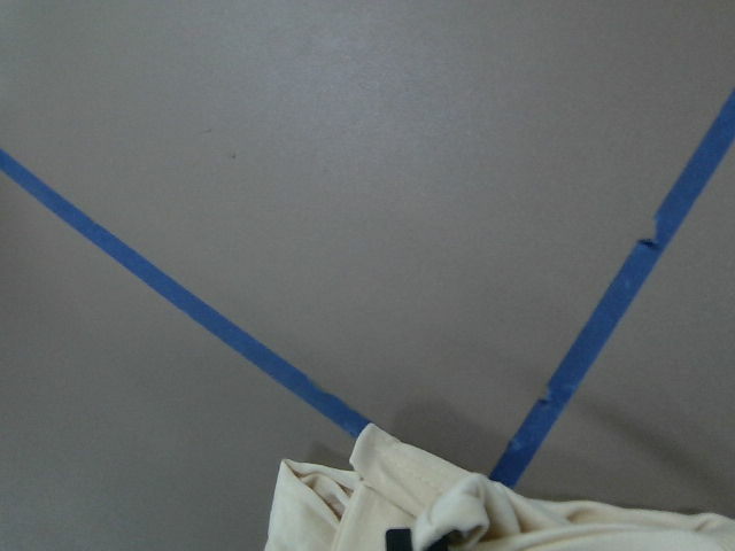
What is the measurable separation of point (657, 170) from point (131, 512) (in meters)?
0.282

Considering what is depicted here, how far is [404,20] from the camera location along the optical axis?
0.251 metres

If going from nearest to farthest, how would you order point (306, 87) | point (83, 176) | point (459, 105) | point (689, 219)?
point (689, 219), point (459, 105), point (306, 87), point (83, 176)

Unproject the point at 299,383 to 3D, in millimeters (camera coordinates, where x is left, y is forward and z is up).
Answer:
(32, 240, -50)

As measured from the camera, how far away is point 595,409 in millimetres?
205

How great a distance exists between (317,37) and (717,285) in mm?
209

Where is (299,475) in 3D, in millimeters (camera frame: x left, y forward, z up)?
(29, 219, -83)

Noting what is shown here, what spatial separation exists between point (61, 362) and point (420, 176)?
211 millimetres

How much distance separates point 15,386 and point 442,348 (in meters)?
0.233

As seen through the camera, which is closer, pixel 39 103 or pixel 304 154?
pixel 304 154

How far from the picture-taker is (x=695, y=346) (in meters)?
0.199

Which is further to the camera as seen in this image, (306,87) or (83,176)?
(83,176)

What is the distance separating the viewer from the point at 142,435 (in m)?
0.260

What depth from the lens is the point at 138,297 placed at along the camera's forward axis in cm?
27.2

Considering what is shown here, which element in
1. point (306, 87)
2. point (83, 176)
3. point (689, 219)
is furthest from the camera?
point (83, 176)

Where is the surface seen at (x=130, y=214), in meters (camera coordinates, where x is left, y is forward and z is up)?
(0.126, 0.281, 0.032)

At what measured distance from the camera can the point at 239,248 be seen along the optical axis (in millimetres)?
260

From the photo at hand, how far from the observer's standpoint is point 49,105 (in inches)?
12.13

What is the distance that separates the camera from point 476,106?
0.236 metres

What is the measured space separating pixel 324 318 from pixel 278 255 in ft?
0.127

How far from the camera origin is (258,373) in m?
0.247

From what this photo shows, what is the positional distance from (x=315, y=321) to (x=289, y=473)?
0.214 feet
